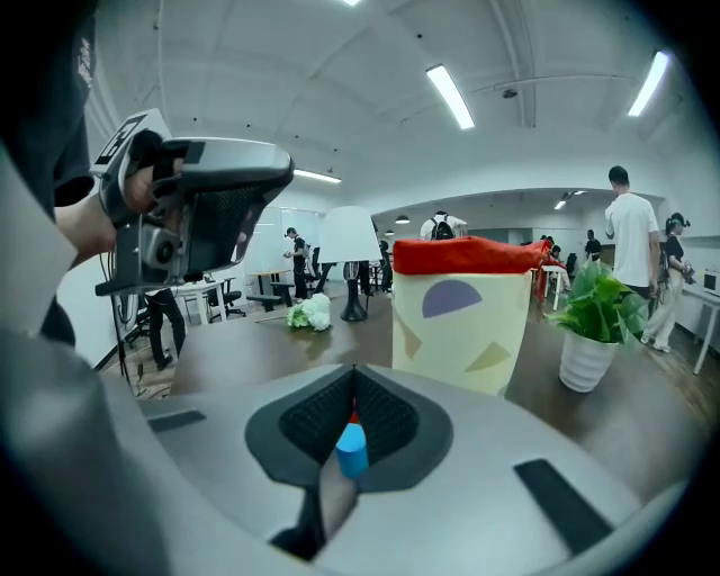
1. Between the point at (497, 182) and the point at (485, 287), which is at greater depth?
I'd go with the point at (497, 182).
2. Of the point at (303, 369) and the point at (295, 153), which lies nearer to the camera?
The nearer one is the point at (303, 369).
3. Tell me how far into the scene the point at (365, 146) sits, measured from the camera.
Depth: 3.51 metres.
4. Camera distance of the point at (227, 378)?
0.25 metres or so.
5. Depth of the point at (426, 188) from the viewer?
It's roughly 3.49 metres from the lens.
6. dist the point at (365, 146) to the point at (485, 287)?
I get 4.77 metres.
